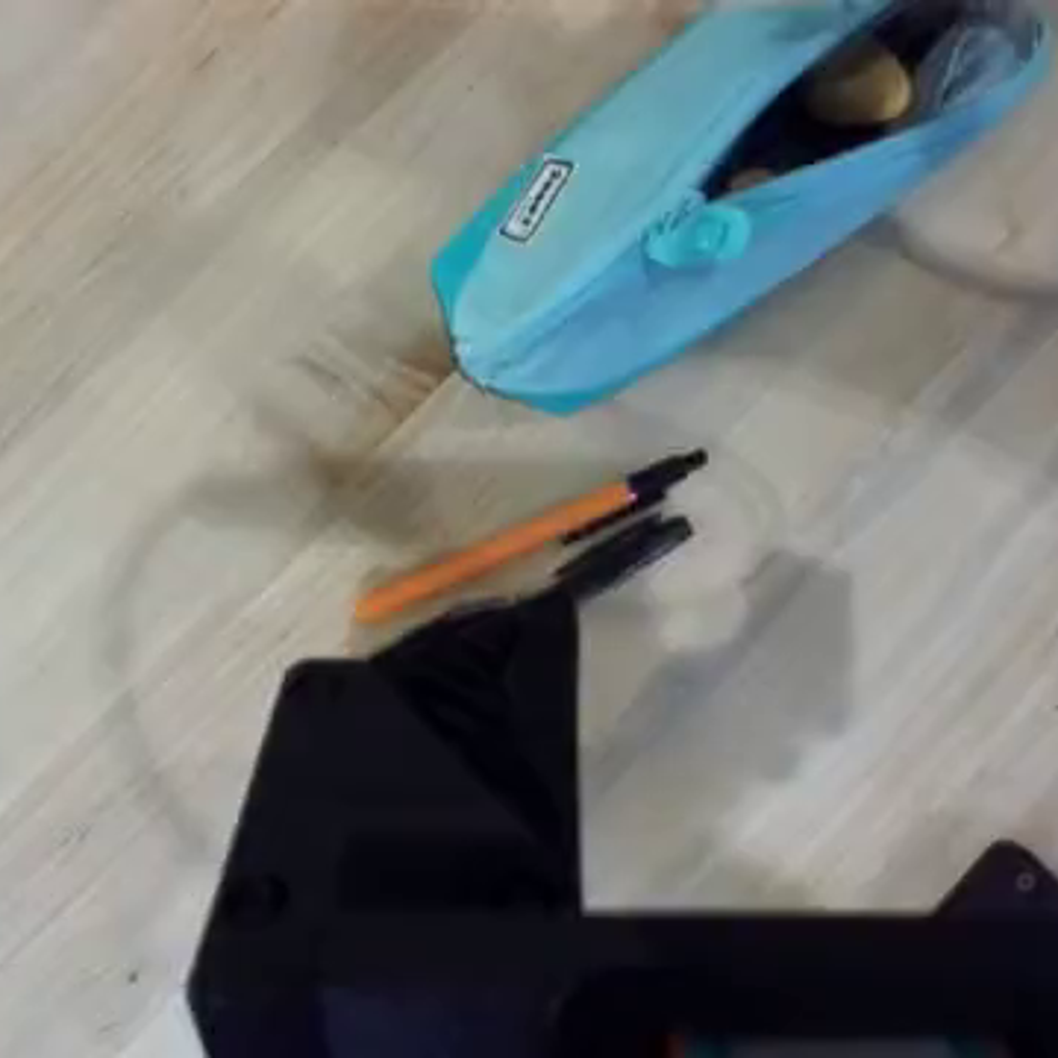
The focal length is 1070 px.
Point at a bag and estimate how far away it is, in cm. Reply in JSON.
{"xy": [621, 251], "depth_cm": 32.3}
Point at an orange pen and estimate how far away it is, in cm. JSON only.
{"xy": [504, 551], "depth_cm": 40.4}
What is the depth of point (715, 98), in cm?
32.9
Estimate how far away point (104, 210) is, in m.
0.393
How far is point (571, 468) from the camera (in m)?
0.415
